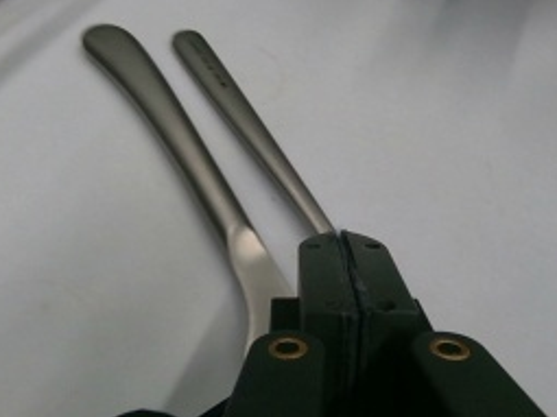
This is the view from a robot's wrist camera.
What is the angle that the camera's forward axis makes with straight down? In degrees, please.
35 degrees.

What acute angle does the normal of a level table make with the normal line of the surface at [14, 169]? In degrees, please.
0 degrees.

